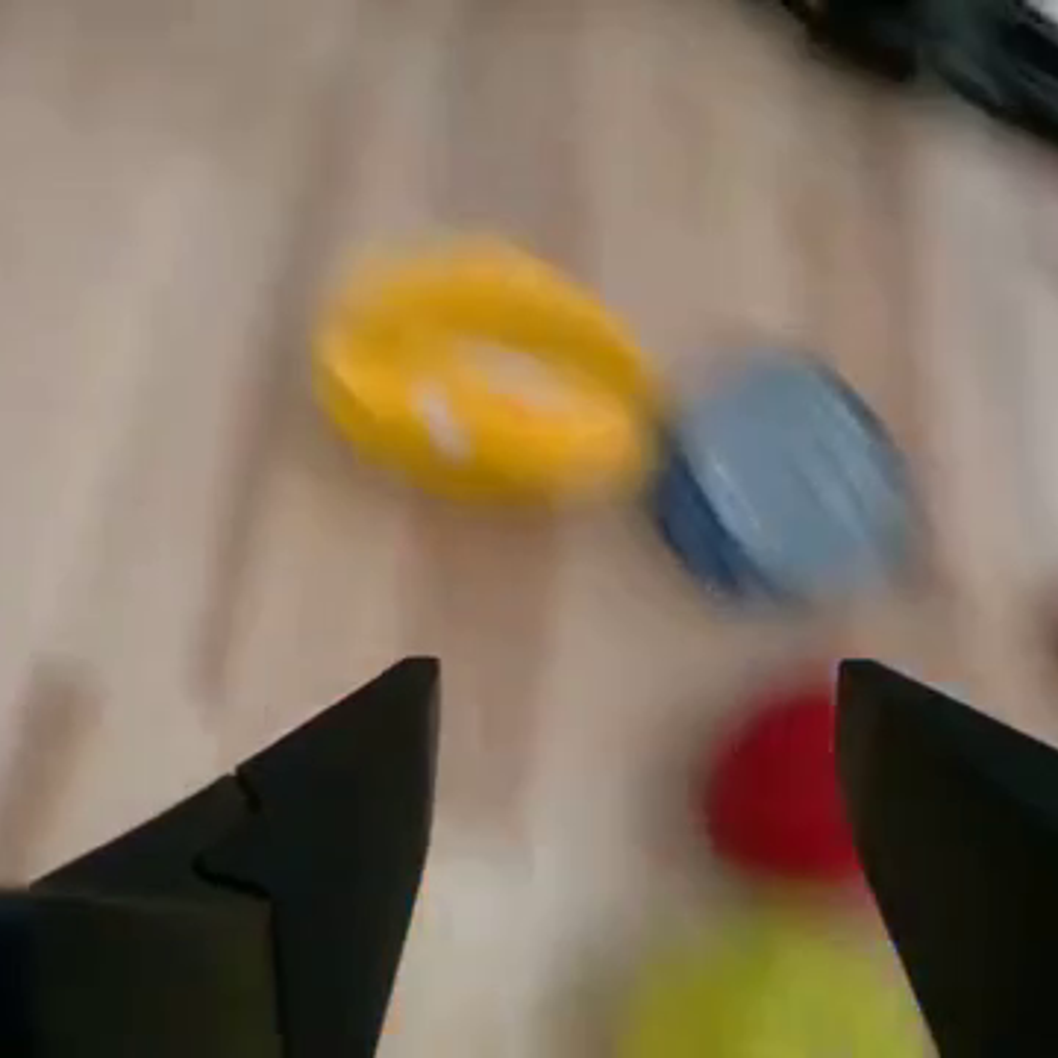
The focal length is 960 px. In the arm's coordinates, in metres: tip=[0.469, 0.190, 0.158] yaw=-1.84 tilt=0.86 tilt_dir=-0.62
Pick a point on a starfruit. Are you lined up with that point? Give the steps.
Starfruit: at (480, 365)
Going straight down, the gripper lands at: (353, 852)
Error right in the image: about 0.014 m
Error up in the image: about 0.123 m
Image right, in the arm's axes = (cos(yaw), sin(yaw)) = (cos(-1.84), sin(-1.84)) = (-0.266, -0.964)
Image up, in the arm's axes = (-sin(yaw), cos(yaw)) = (0.964, -0.266)
Move = error right * image right + error up * image up = 0.014 * (-0.266, -0.964) + 0.123 * (0.964, -0.266) = (0.115, -0.046) m
Target = tip + move = (0.469, 0.190) + (0.115, -0.046) = (0.584, 0.144) m
Distance to move = sqrt(0.115^2 + (-0.046)^2) = 0.124 m
Lined up (within 0.02 m)? 0.124 >= 0.02, so no
